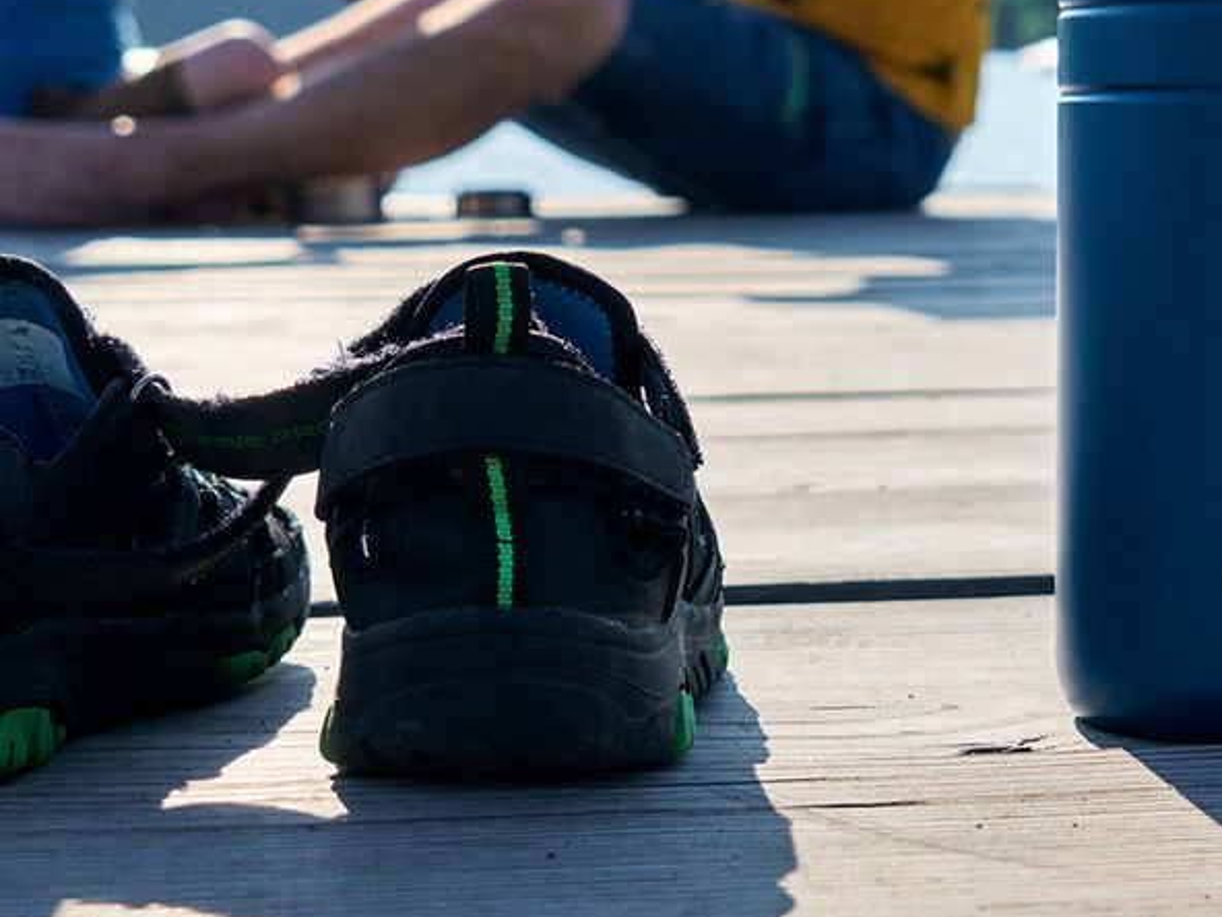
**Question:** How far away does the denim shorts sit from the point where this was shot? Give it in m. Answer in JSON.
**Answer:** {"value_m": 3.69}

